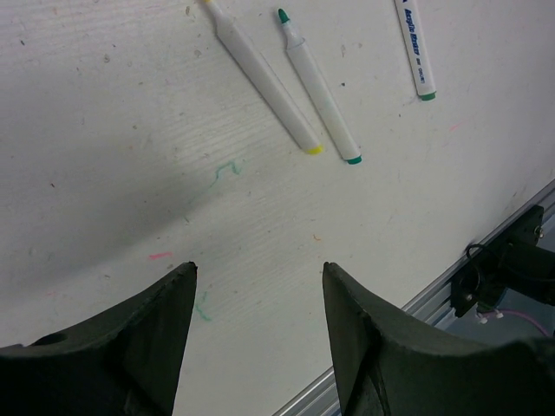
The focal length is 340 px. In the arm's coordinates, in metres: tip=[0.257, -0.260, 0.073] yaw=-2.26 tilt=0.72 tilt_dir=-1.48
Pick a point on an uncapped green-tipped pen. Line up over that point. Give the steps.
Uncapped green-tipped pen: at (316, 87)
Going straight down, the gripper lands at: (208, 218)
Error right in the picture ≈ 0.072 m
Error up in the picture ≈ 0.074 m
Picture right, in the arm's axes = (cos(yaw), sin(yaw)) = (cos(-2.26), sin(-2.26)) = (-0.636, -0.772)
Picture up, in the arm's axes = (-sin(yaw), cos(yaw)) = (0.772, -0.636)
Move = error right * picture right + error up * picture up = 0.072 * (-0.636, -0.772) + 0.074 * (0.772, -0.636) = (0.011, -0.103) m
Goal = tip + move = (0.257, -0.260) + (0.011, -0.103) = (0.268, -0.363) m
Length of the move = sqrt(0.011^2 + (-0.103)^2) = 0.104 m
Lined up already (within 0.02 m)? 0.104 >= 0.02, so no
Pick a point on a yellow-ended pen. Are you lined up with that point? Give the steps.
Yellow-ended pen: at (264, 78)
Going straight down, the gripper lands at: (208, 218)
Error right in the picture ≈ 0.034 m
Error up in the picture ≈ 0.078 m
Picture right, in the arm's axes = (cos(yaw), sin(yaw)) = (cos(-2.26), sin(-2.26)) = (-0.636, -0.772)
Picture up, in the arm's axes = (-sin(yaw), cos(yaw)) = (0.772, -0.636)
Move = error right * picture right + error up * picture up = 0.034 * (-0.636, -0.772) + 0.078 * (0.772, -0.636) = (0.039, -0.076) m
Goal = tip + move = (0.257, -0.260) + (0.039, -0.076) = (0.296, -0.336) m
Length of the move = sqrt(0.039^2 + (-0.076)^2) = 0.085 m
Lined up (within 0.02 m)? 0.085 >= 0.02, so no
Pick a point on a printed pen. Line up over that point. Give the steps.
Printed pen: at (415, 48)
Going straight down, the gripper lands at: (208, 218)
Error right in the picture ≈ 0.163 m
Error up in the picture ≈ 0.102 m
Picture right, in the arm's axes = (cos(yaw), sin(yaw)) = (cos(-2.26), sin(-2.26)) = (-0.636, -0.772)
Picture up, in the arm's axes = (-sin(yaw), cos(yaw)) = (0.772, -0.636)
Move = error right * picture right + error up * picture up = 0.163 * (-0.636, -0.772) + 0.102 * (0.772, -0.636) = (-0.025, -0.191) m
Goal = tip + move = (0.257, -0.260) + (-0.025, -0.191) = (0.232, -0.451) m
Length of the move = sqrt((-0.025)^2 + (-0.191)^2) = 0.193 m
Lined up already (within 0.02 m)? 0.193 >= 0.02, so no
